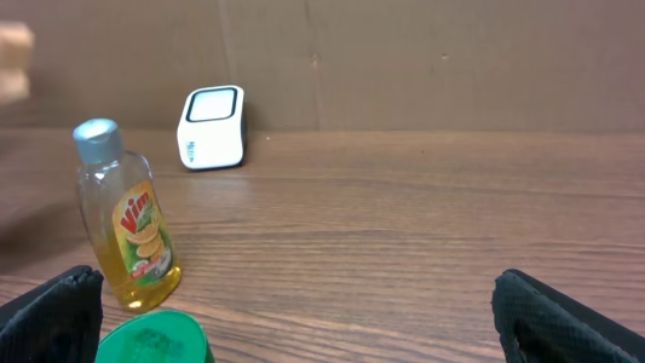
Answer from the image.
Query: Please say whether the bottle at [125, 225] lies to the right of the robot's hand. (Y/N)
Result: N
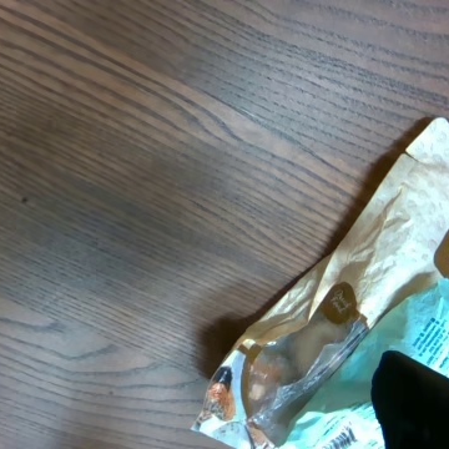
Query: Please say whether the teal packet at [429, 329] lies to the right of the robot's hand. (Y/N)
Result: Y
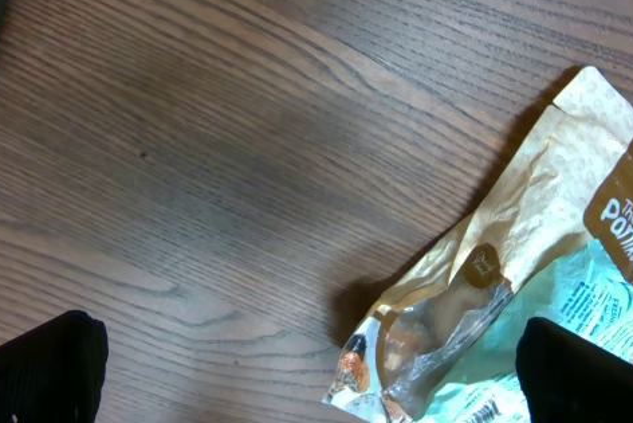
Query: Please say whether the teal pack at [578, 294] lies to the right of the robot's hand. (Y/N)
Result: Y
